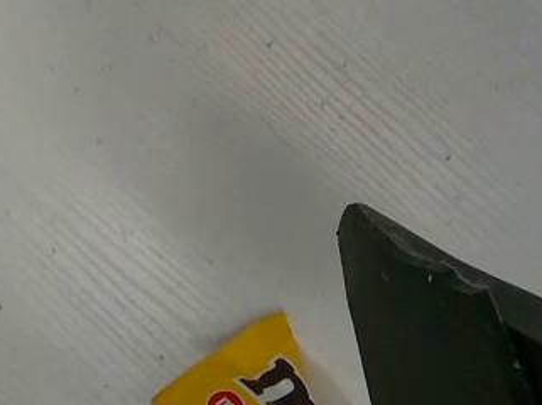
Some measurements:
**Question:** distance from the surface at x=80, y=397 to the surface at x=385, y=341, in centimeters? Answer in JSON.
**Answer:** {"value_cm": 19.2}

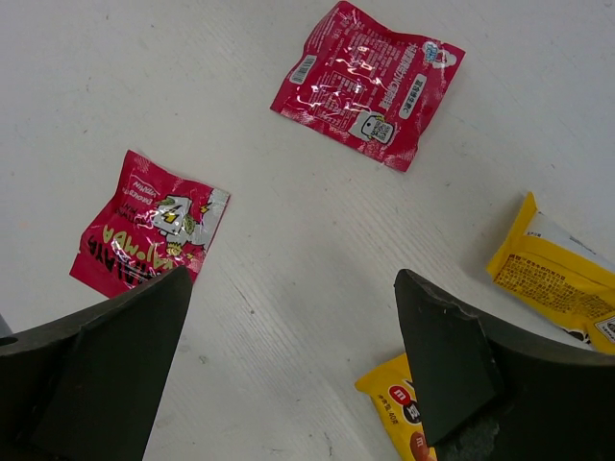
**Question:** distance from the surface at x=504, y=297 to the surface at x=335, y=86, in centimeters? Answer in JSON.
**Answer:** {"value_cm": 18.0}

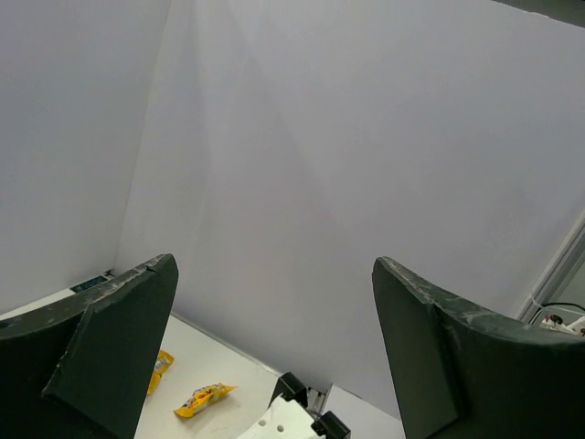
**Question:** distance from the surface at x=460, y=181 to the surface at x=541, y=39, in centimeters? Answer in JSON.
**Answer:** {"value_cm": 28.2}

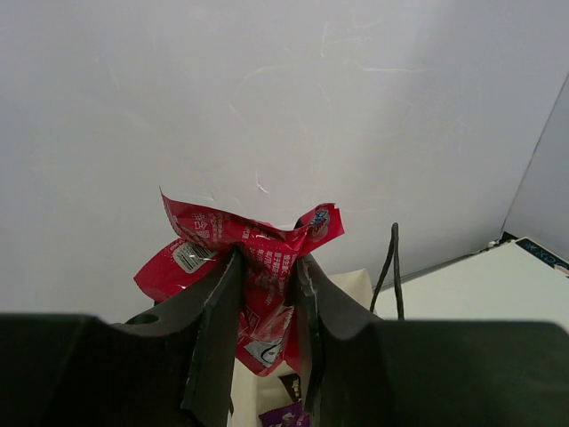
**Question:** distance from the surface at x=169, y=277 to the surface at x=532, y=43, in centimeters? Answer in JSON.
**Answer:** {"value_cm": 55.4}

